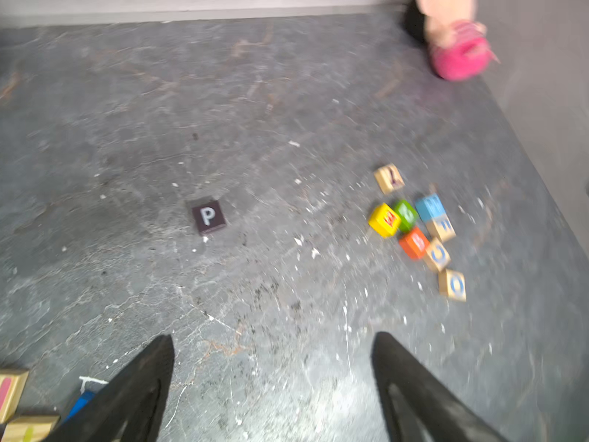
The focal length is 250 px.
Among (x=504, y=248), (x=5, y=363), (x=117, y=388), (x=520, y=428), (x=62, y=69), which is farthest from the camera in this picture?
(x=504, y=248)

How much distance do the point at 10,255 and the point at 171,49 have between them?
28.4 centimetres

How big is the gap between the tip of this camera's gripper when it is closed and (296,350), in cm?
20.0

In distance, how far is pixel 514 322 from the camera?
0.401 m

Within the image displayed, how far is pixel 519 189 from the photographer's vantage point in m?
0.488

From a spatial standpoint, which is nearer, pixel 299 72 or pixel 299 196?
pixel 299 196

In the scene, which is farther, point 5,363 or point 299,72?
point 299,72

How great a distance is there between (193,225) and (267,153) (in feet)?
0.426

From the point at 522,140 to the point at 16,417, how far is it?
2.784 feet

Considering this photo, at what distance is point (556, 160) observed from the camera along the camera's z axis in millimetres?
524

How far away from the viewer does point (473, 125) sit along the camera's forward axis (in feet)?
1.610

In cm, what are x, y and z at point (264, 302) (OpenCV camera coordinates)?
(-3.4, 8.5, 27.7)

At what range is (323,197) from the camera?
338 mm

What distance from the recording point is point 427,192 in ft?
1.330

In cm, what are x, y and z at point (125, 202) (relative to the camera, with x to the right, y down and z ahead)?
(-18.2, -1.9, 24.9)

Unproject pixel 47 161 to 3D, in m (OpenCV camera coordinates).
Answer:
(-0.256, -0.057, 0.231)

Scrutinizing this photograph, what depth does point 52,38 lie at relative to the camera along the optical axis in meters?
0.259

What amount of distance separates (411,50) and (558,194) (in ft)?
1.282

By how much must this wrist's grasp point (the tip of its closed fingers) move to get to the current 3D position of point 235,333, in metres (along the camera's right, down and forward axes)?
(-0.055, 0.063, 0.162)

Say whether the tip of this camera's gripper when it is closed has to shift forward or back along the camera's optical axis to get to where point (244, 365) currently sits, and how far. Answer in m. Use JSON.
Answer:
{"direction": "forward", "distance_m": 0.158}

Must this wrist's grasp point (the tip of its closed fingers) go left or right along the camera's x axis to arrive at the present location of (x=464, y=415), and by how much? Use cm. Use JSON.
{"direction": "right", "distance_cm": 4.8}

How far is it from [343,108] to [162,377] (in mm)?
393

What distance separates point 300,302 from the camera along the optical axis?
292 mm

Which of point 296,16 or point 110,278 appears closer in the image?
point 110,278

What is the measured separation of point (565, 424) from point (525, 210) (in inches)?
11.70

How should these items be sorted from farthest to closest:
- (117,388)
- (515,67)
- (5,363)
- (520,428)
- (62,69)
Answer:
(515,67) > (520,428) > (62,69) > (5,363) > (117,388)

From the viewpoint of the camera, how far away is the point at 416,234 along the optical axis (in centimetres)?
35.7
